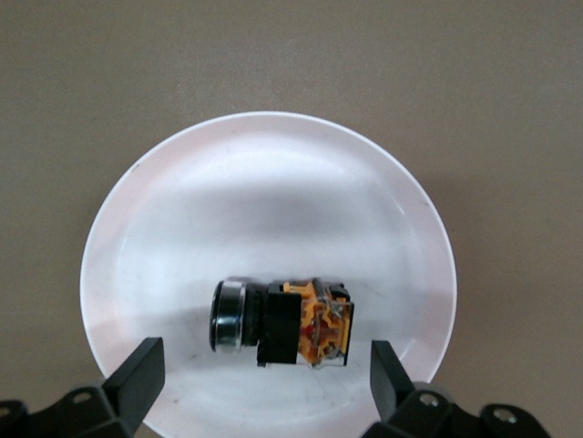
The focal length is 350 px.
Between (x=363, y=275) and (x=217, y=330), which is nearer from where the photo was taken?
(x=217, y=330)

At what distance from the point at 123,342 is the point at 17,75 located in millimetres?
144

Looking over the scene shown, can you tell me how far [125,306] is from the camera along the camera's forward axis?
183mm

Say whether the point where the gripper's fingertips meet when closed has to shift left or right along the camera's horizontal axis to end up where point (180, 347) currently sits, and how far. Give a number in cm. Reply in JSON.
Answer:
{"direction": "left", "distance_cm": 5.0}

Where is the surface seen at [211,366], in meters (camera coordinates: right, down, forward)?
(-0.045, 0.080, 0.193)

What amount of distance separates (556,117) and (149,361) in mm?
221

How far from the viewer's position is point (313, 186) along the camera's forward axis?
0.178 meters

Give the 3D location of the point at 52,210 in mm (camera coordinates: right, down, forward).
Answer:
(-127, -5, 184)

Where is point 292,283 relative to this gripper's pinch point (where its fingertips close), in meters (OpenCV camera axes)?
(0.010, -0.028, 0.016)

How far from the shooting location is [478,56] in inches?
6.79

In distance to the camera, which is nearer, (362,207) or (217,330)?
(217,330)

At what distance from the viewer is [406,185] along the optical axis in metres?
0.167

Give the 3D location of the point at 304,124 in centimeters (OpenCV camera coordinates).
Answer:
(0.5, -4.4, 16.4)

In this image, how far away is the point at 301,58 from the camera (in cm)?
17.3

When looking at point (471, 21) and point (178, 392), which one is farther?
point (178, 392)

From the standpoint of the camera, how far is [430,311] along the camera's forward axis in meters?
0.178

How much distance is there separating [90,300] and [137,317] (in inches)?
0.96

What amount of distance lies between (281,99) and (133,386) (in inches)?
5.47

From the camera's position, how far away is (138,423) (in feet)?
0.410

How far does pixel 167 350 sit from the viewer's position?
19.0 centimetres

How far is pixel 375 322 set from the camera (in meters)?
0.188

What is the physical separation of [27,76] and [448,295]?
0.235 meters

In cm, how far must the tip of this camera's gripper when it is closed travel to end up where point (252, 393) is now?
5.1

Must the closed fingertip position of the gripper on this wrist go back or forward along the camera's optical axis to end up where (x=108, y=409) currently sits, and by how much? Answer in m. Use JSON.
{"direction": "back", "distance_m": 0.062}

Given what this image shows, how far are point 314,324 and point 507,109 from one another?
5.65 inches
